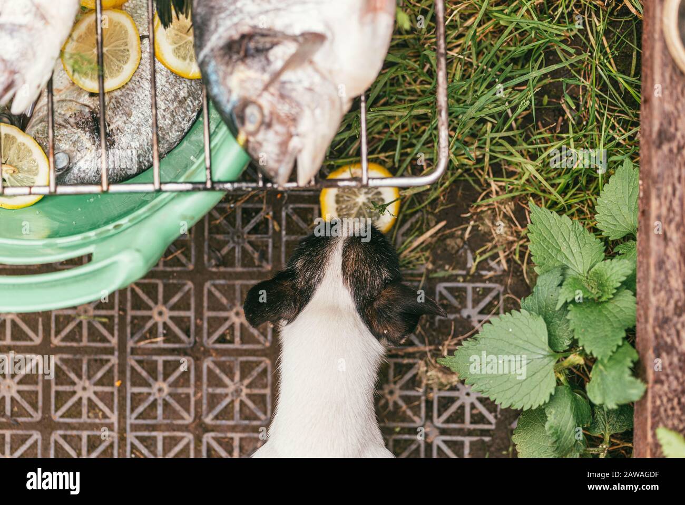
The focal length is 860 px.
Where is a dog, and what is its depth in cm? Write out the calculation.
Position in the image: (333, 342)
Edge pixels: (313, 456), (356, 229)
Apparent size = √((356 - 313)² + (456 - 229)²) = 231 px
True size ≈ 18.0 cm
Depth = focal length × true size / apparent size = 860 × 18.0 / 231 = 67.0 cm
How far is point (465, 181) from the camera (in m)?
0.764
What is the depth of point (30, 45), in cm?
58.0
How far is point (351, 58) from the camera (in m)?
0.559
